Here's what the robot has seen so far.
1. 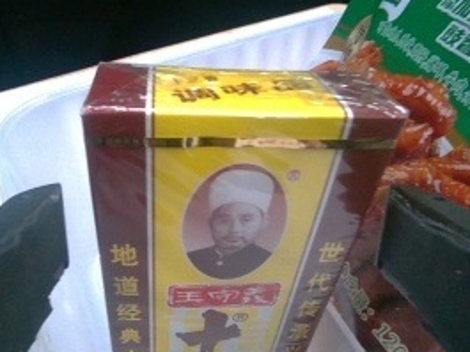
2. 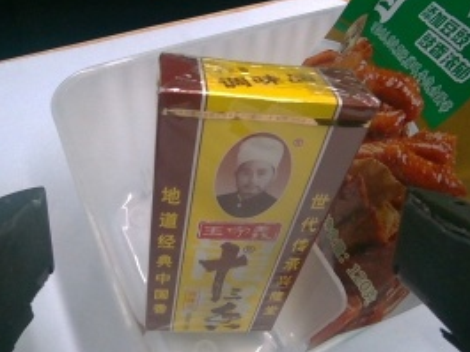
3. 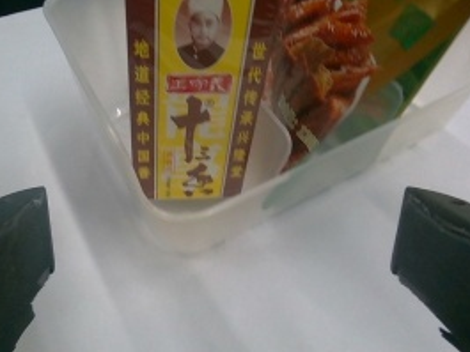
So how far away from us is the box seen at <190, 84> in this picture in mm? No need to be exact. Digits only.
163

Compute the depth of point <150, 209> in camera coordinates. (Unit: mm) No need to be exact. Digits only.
161

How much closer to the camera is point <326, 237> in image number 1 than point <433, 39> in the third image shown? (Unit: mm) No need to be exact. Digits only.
62

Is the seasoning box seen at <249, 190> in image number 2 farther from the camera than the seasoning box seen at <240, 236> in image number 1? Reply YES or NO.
YES.

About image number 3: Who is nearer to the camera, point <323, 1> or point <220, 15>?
point <220, 15>

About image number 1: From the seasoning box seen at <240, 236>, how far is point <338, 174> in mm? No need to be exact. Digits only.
24

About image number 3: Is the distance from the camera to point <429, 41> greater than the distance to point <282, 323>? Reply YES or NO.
NO.

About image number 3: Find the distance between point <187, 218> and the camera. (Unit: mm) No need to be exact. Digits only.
163

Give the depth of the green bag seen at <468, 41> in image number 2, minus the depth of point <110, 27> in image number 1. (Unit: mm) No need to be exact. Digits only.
-950

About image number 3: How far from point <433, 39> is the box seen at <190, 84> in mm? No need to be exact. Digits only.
93

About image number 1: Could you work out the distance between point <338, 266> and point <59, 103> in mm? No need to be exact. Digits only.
121

